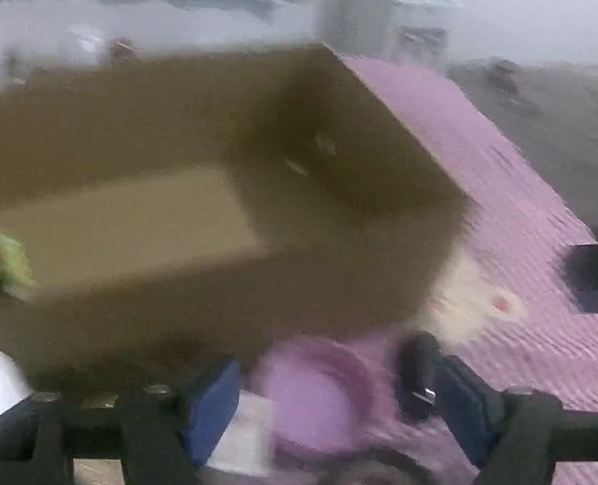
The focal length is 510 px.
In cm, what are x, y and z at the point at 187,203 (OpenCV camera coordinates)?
(-9.2, -3.2, 41.4)

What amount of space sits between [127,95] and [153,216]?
0.327 feet

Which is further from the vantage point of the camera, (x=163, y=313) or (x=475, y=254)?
(x=475, y=254)

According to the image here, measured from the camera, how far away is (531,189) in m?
0.48

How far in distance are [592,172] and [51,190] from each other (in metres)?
1.65

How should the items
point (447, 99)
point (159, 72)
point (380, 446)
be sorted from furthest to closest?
point (447, 99), point (159, 72), point (380, 446)

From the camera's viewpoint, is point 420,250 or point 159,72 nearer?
point 420,250

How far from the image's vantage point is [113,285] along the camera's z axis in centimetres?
21.1

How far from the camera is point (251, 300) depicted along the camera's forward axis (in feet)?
0.83

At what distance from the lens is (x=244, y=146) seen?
1.476 ft

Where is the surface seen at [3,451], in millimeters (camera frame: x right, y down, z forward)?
(-54, 38, 76)

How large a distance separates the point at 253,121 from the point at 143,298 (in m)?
0.25

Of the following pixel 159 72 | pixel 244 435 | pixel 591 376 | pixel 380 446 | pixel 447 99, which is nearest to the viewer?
pixel 244 435

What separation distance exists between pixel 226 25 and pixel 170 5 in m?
0.20

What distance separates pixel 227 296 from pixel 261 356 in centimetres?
7.2

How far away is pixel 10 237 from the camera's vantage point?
366 millimetres

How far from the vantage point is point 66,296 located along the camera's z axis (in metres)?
0.21

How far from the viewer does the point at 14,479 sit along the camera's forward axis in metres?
0.06

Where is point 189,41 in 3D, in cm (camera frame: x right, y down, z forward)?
(-36.5, -65.8, 155.8)

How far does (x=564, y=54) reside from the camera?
200.6 centimetres

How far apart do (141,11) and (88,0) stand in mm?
176

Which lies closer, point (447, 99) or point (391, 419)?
point (391, 419)

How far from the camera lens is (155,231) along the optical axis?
1.275 feet
